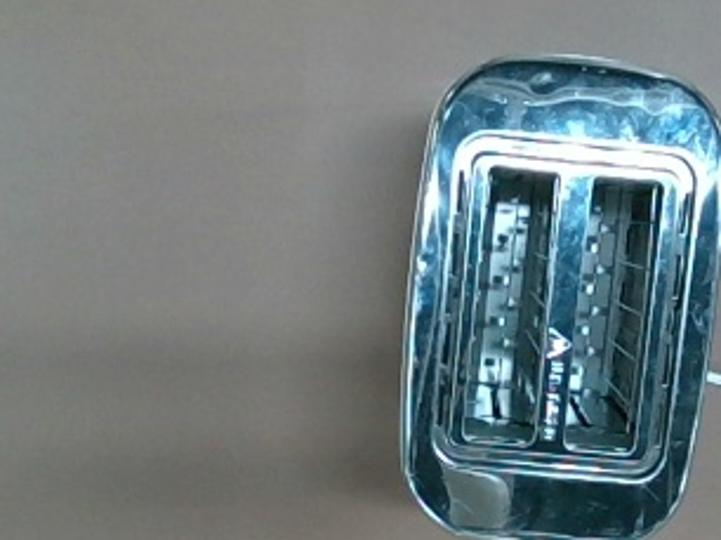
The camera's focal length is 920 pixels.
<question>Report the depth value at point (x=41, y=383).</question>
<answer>67.6 cm</answer>
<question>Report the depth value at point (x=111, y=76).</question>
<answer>65.7 cm</answer>
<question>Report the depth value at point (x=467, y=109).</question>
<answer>45.0 cm</answer>
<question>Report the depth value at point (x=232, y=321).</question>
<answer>65.6 cm</answer>
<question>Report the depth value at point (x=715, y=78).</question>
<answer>60.3 cm</answer>
